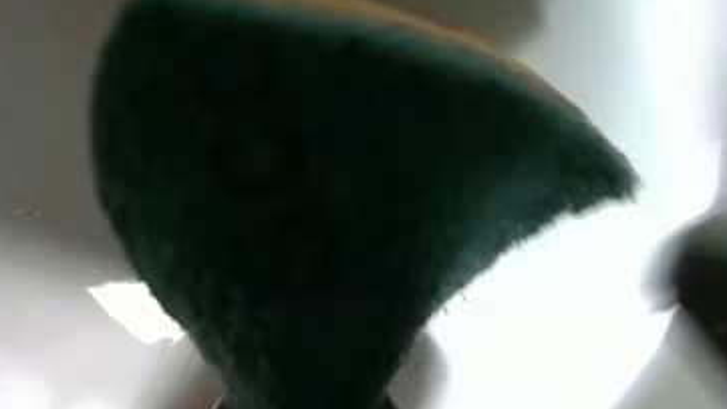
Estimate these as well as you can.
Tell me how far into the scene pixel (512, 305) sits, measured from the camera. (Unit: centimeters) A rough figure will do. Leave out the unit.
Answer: 13
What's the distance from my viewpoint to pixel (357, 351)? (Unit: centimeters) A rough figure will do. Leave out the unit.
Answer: 7
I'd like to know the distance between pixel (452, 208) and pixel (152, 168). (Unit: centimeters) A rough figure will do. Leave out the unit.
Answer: 3
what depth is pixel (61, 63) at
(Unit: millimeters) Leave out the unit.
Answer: 81
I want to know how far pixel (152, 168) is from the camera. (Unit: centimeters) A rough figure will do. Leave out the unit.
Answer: 7
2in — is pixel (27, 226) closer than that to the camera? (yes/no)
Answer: no
